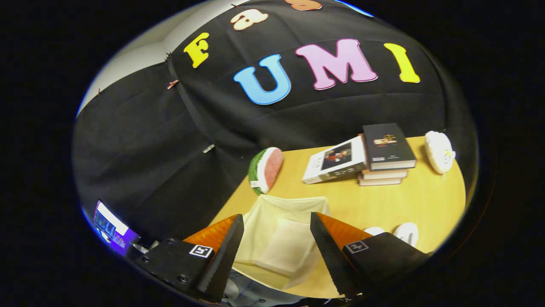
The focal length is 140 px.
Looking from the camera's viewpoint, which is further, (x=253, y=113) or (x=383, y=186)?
(x=253, y=113)

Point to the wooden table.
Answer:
[408,200]

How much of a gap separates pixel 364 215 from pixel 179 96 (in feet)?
4.676

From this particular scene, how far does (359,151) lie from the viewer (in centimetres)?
42.3

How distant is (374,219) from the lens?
302 millimetres

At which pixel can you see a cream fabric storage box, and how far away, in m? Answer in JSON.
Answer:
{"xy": [283, 230], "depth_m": 0.399}

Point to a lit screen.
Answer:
(111, 228)

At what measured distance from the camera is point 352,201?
0.399 meters

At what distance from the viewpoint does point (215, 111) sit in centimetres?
86.0

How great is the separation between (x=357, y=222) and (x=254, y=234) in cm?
30.6

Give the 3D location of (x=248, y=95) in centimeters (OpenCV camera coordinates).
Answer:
(-16.9, -42.9, 73.2)

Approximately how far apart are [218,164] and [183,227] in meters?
0.655

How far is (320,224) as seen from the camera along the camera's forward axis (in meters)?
0.115

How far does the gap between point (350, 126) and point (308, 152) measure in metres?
0.287

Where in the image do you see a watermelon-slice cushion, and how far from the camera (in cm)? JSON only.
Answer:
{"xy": [266, 169], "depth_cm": 61.4}

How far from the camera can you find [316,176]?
500mm

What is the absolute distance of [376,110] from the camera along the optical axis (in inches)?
21.77

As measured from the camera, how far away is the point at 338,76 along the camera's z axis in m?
0.514

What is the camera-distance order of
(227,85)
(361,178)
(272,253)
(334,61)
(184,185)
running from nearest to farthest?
1. (272,253)
2. (361,178)
3. (334,61)
4. (227,85)
5. (184,185)

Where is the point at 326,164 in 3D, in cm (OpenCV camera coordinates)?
(18.9, 2.5, 50.7)

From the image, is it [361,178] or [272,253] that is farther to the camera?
[361,178]
